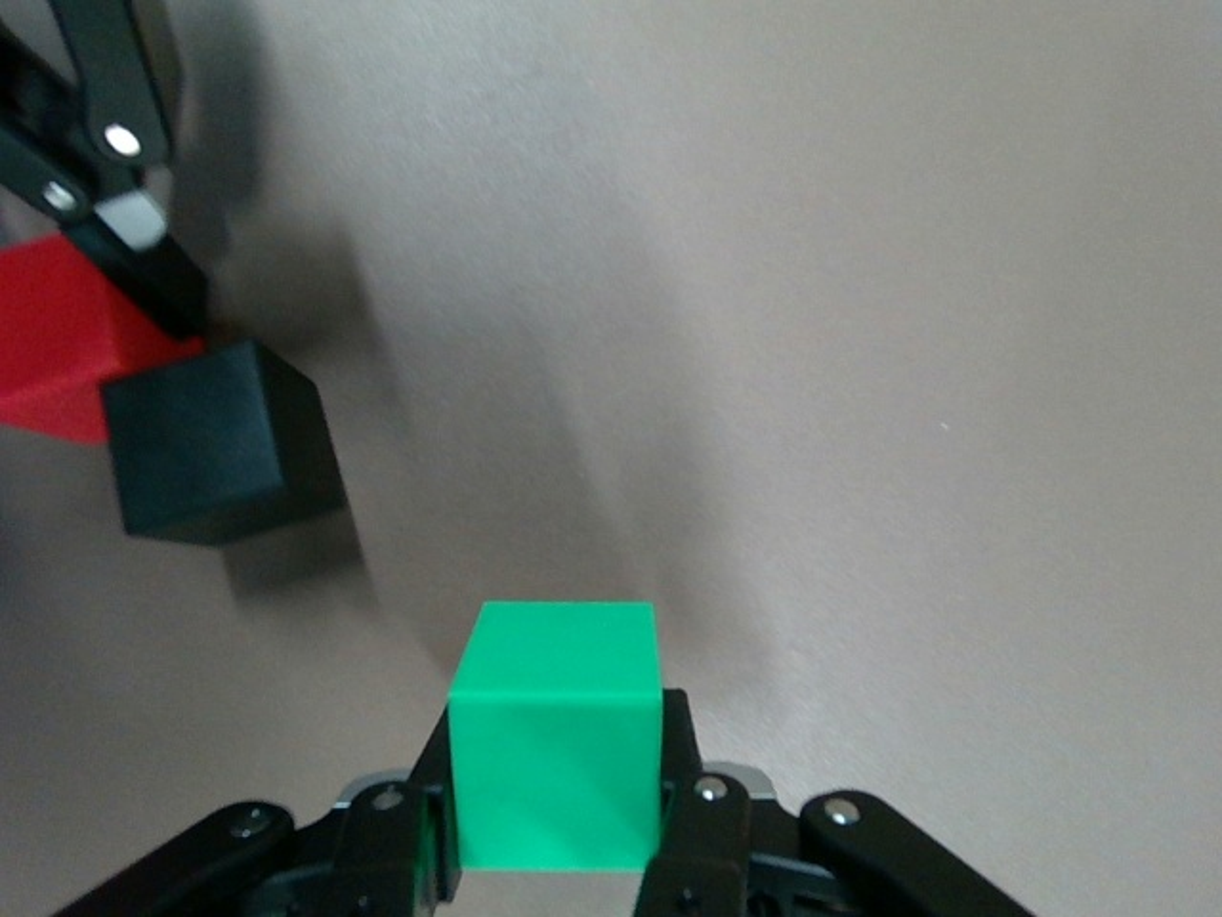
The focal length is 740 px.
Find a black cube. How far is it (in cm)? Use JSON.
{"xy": [220, 446], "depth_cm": 15.3}
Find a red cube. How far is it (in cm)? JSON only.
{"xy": [67, 354], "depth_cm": 15.2}
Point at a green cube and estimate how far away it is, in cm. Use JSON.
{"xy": [558, 736], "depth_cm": 11.4}
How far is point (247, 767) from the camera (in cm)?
18.4
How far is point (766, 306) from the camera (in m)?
0.192
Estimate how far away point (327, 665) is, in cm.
18.5
